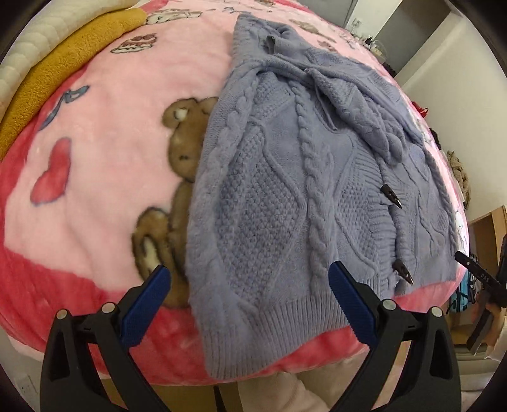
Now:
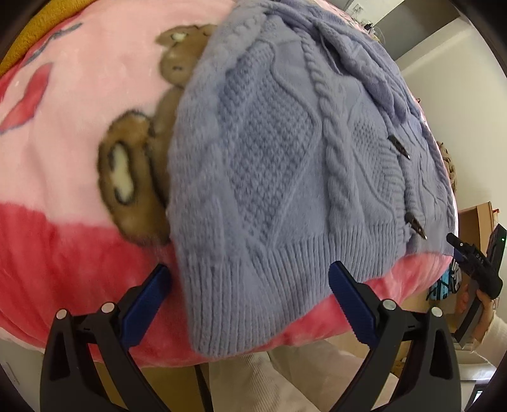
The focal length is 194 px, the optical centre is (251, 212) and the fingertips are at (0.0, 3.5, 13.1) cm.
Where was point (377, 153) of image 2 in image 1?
[366, 212]
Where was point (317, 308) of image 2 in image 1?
[304, 347]
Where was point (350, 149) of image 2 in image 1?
[334, 221]
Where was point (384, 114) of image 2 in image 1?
[380, 160]
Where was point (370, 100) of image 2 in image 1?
[364, 150]
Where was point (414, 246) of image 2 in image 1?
[403, 290]
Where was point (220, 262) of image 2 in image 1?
[222, 328]
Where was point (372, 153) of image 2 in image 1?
[360, 213]
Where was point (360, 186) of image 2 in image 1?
[342, 251]
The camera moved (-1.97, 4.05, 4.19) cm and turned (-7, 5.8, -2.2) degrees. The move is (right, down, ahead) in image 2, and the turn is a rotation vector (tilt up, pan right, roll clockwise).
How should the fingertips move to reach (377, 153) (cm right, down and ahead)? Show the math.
Match in image 1: (366, 212)
Lens distortion: too large to triangulate
Depth by eye ~ 15.9 cm
Right of the camera ~ 12.7 cm
Down from the camera ~ -5.9 cm
Offset = (right, down, depth) - fingertips = (12.7, -5.9, 15.9) - (0.0, 3.5, 13.1) = (12.7, -9.4, 2.8) cm
Is that point where the fingertips would close? no
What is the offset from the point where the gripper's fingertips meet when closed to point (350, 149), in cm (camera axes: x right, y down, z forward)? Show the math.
Match in image 1: (334, 221)
Lens distortion: too large to triangulate
Depth by eye ~ 13.8 cm
Right of the camera ~ 8.1 cm
Down from the camera ~ -5.2 cm
Offset = (right, down, depth) - fingertips = (8.1, -5.2, 13.8) - (0.0, 3.5, 13.1) = (8.1, -8.7, 0.7) cm
Is that point where the fingertips would close? no
